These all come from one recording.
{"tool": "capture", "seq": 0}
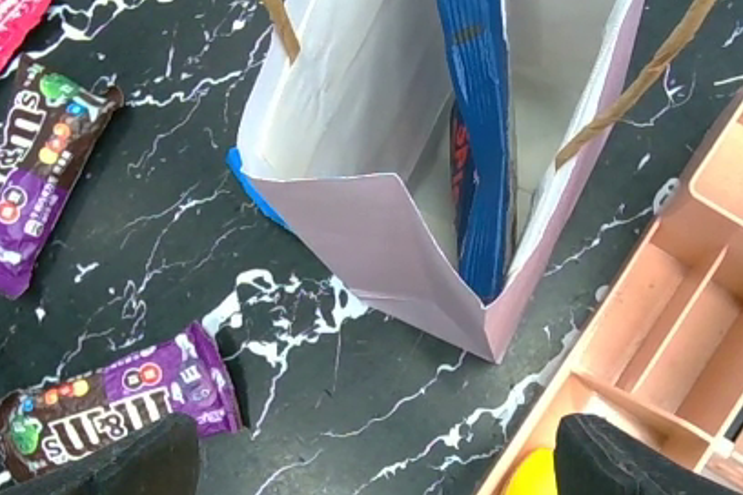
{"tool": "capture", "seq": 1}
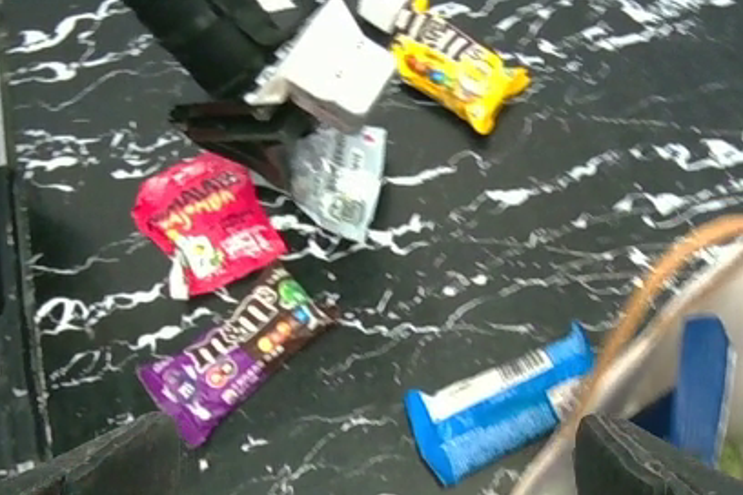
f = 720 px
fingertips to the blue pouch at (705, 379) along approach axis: 0.082m
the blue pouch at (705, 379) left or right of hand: right
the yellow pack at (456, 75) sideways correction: 0.044m to the right
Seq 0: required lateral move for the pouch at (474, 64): right
